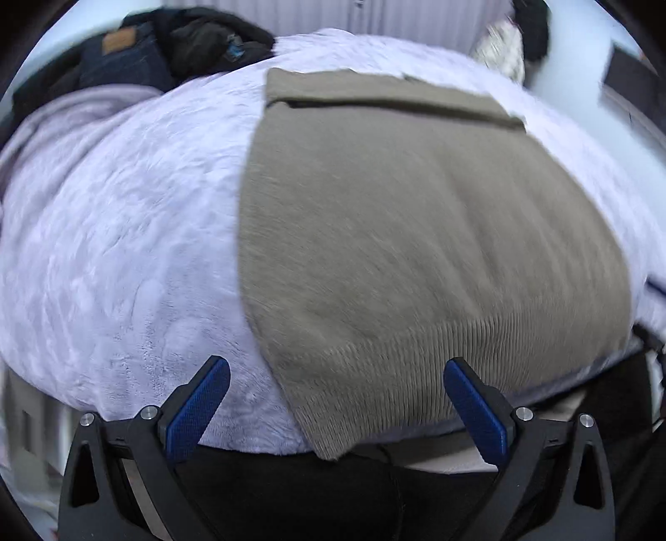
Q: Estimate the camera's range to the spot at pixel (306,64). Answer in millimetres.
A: 428 mm.
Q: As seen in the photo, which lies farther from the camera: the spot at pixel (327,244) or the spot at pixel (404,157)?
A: The spot at pixel (404,157).
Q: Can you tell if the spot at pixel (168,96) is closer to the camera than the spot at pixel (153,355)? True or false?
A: False.
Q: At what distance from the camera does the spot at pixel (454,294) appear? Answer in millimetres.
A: 137 mm.
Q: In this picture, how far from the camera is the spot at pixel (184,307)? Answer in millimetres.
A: 129 mm.
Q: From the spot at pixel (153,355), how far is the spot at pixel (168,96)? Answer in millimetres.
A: 596 mm.
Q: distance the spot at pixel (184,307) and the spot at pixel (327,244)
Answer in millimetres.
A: 92 mm.
